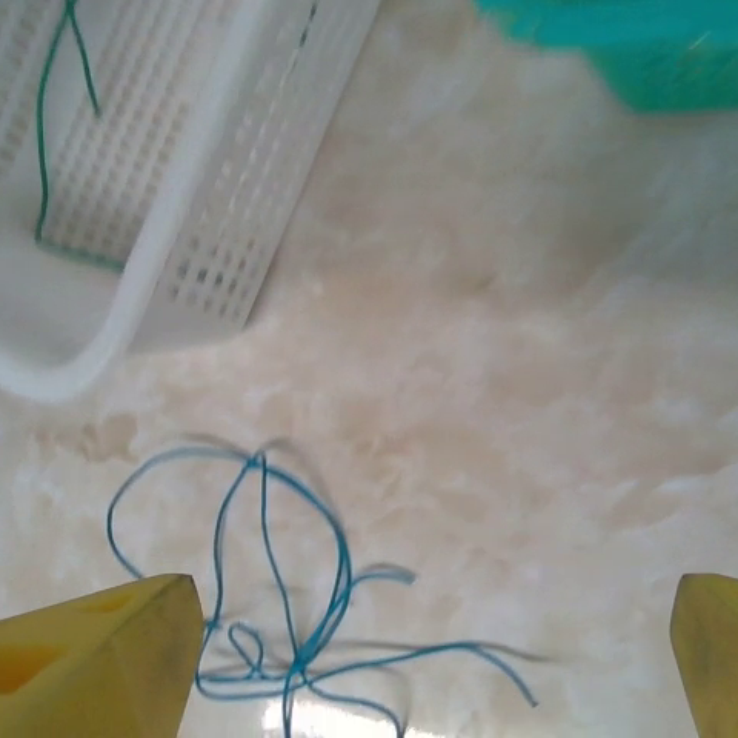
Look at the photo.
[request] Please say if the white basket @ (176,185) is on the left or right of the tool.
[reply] Left
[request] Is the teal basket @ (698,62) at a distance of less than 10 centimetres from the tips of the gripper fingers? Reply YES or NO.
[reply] NO
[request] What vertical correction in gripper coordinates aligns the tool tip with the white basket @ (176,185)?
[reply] Up by 4.3 centimetres
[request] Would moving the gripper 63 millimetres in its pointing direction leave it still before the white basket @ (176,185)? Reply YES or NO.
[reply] YES
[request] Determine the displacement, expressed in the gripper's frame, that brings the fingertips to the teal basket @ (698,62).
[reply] Right by 8.4 centimetres; up by 7.9 centimetres; forward by 14.5 centimetres
